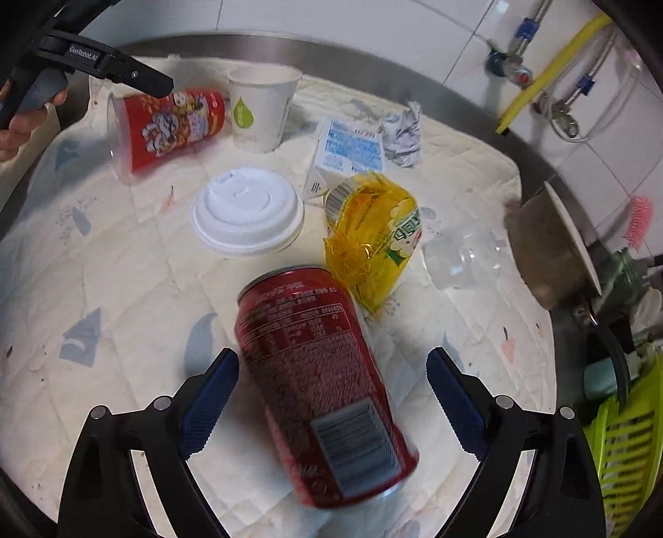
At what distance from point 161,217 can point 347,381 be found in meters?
0.18

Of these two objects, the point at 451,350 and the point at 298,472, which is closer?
the point at 298,472

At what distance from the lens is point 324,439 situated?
0.263 ft

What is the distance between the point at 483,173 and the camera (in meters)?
0.34

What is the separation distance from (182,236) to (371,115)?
11.13 inches

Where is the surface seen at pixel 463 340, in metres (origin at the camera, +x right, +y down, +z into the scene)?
(0.113, 0.051, 0.193)

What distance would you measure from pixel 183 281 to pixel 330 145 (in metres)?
0.16

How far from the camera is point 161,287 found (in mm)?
145

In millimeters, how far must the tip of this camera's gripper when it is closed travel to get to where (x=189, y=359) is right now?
87

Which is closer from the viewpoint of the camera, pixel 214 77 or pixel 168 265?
pixel 168 265

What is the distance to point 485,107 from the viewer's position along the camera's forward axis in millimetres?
276

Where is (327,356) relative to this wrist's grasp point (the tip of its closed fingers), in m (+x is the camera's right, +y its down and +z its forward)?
(-0.002, -0.008, -0.035)

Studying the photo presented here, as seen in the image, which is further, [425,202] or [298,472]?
[425,202]

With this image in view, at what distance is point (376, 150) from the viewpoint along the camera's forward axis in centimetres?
21.9

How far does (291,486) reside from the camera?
4.39 inches

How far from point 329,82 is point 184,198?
23.6 cm

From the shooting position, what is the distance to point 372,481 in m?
0.07

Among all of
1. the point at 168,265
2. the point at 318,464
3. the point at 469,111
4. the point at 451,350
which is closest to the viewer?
the point at 318,464

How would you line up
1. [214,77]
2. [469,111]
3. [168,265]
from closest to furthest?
[168,265] < [214,77] < [469,111]

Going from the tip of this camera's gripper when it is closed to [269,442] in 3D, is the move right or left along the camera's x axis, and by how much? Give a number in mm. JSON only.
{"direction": "left", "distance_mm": 36}

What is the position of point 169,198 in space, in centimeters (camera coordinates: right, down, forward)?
(-13.7, -7.1, 17.8)

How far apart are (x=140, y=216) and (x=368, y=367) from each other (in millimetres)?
203

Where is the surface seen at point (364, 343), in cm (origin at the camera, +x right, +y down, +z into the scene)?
(1.4, 2.6, 10.6)

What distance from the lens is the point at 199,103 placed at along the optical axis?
173 mm

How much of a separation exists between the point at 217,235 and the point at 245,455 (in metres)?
0.15

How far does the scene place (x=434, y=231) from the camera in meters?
0.25

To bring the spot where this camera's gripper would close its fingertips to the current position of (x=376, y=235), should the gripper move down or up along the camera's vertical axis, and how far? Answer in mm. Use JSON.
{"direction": "up", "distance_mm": 63}
